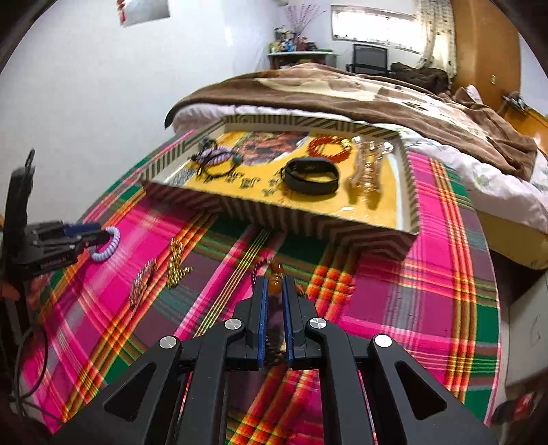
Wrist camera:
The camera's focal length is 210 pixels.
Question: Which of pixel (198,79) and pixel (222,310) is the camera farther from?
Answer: Between pixel (222,310) and pixel (198,79), the one that lies farther from the camera is pixel (198,79).

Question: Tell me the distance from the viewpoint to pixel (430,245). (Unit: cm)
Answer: The camera depth at pixel (430,245) is 16.3 cm.

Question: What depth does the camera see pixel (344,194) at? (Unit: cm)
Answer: Measured from the camera, pixel (344,194) is 21.8 cm away.

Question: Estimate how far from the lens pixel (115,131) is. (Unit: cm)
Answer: From where the picture was taken, pixel (115,131) is about 96.0 cm away.

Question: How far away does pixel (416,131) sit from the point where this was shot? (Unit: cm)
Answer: Pixel (416,131) is at a depth of 47.3 cm.

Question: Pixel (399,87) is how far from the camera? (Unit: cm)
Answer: In this image, the depth of pixel (399,87) is roughly 112.0 cm.

